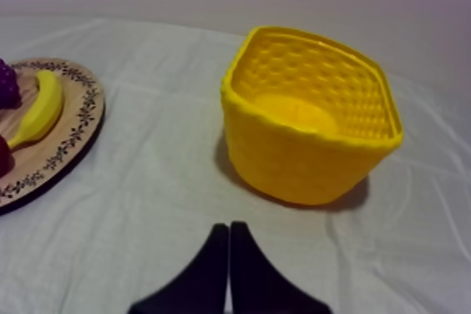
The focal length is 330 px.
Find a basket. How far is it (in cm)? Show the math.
Position in the image: (286, 159)
Edges: (222, 78), (382, 158)
Span in the image = sqrt((382 - 222)**2 + (158 - 78)**2) = 179 px
Real span ~ 16.2 cm
Depth = focal length * real span / span in the image = 330 * 16.2 / 179 = 29.9 cm
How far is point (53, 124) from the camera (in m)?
0.344
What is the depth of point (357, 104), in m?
0.409
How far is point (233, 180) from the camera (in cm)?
34.4
